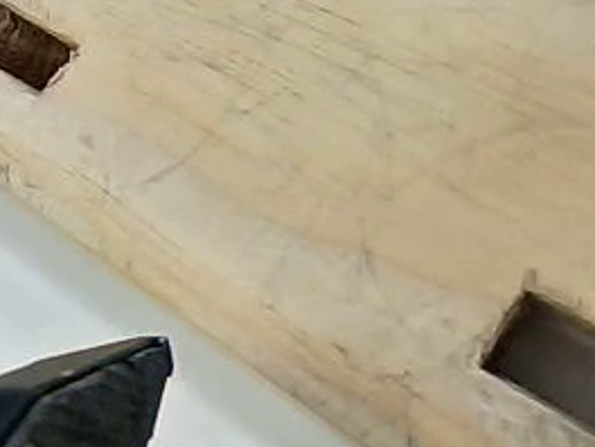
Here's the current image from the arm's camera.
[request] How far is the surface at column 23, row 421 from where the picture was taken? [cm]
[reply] 6.9cm
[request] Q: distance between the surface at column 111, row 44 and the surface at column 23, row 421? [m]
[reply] 0.095m
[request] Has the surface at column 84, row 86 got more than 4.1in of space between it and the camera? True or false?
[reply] true
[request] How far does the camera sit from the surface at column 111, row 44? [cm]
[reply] 14.7cm
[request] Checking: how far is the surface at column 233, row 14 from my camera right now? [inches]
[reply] 5.5in
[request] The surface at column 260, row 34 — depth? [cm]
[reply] 13.4cm
